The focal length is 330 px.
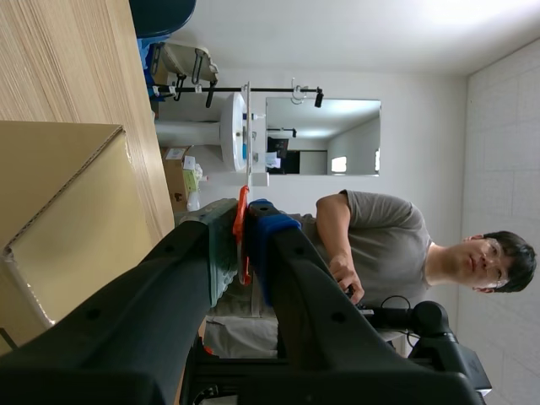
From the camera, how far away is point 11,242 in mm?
104

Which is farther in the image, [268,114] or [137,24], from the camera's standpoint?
[268,114]

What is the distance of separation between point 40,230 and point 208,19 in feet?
5.953

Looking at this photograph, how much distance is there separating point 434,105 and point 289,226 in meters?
2.640

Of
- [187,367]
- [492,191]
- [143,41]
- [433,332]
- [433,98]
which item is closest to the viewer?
[187,367]

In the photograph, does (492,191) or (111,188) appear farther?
(492,191)

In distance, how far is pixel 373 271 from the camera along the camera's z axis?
0.967 m

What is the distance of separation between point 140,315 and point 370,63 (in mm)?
2436

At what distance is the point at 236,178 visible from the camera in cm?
229.3

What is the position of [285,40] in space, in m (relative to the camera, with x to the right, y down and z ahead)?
(0.061, -0.924, 1.888)

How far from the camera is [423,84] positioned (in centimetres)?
236.3

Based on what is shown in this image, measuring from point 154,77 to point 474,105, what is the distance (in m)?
2.122

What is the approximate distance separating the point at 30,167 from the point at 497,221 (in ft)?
8.161

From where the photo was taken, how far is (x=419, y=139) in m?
2.407

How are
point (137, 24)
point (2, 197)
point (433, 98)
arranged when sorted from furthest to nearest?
point (433, 98), point (137, 24), point (2, 197)

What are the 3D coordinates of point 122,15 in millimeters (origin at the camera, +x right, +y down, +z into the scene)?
(-190, -231, 406)

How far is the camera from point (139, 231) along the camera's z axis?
0.202 m

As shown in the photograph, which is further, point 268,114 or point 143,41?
point 268,114

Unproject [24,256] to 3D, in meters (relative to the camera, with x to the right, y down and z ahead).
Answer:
(-0.083, 0.019, 0.108)

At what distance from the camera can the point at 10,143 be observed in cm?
15.3

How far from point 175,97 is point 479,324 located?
8.600 feet

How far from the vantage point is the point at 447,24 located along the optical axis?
1676mm

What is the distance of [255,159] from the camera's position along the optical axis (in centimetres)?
247.9
